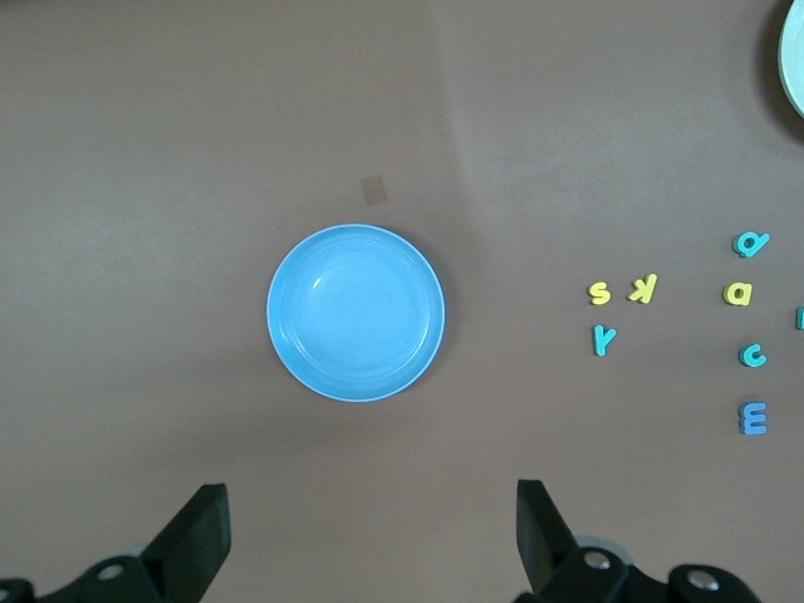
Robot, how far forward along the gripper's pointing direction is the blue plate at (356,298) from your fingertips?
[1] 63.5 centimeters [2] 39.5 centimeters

2

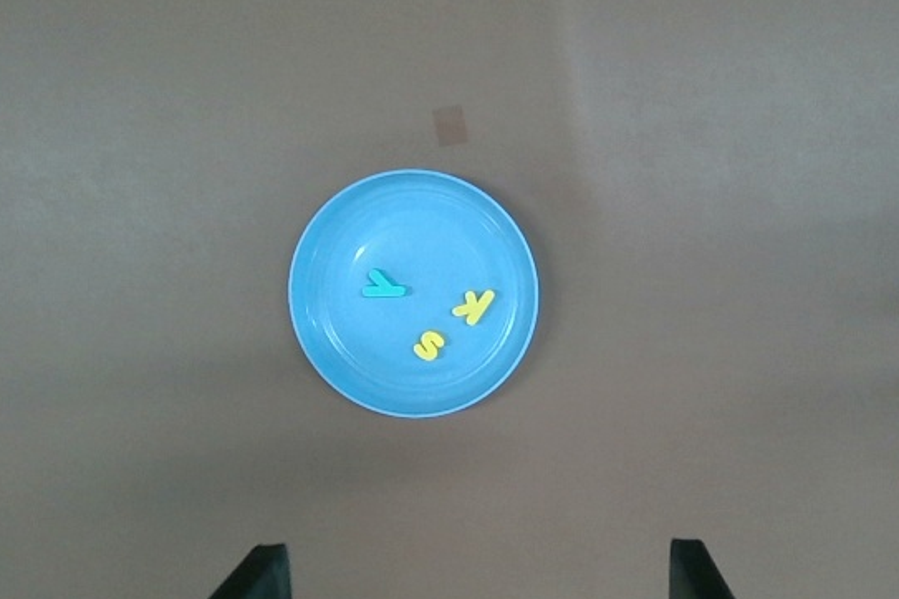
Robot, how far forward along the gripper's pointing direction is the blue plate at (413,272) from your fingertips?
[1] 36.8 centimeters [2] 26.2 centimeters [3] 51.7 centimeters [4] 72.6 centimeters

1

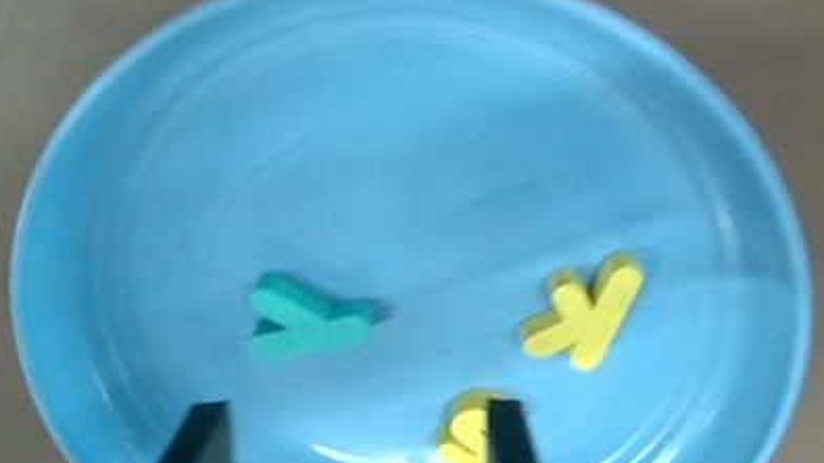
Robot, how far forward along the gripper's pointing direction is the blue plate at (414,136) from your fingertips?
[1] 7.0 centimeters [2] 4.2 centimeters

2

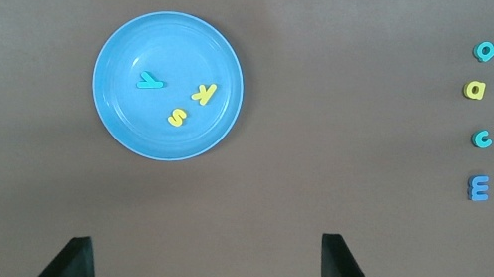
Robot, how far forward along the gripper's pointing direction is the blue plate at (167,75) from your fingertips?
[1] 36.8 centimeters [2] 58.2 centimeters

1

